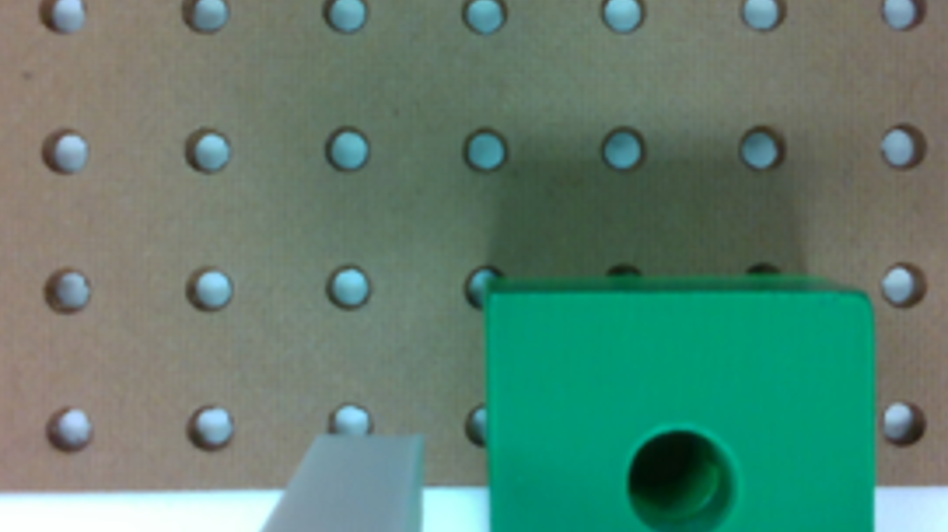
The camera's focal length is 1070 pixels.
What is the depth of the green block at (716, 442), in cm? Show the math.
Real size ≈ 5.7 cm
Edge pixels: (491, 442), (872, 442)
Size in the image = 872 − 491 = 381 px
Depth = focal length × real size / size in the image = 1070 × 5.7 / 381 = 16.0 cm
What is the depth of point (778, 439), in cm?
16.2
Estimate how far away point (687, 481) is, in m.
0.177
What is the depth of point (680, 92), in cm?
19.1
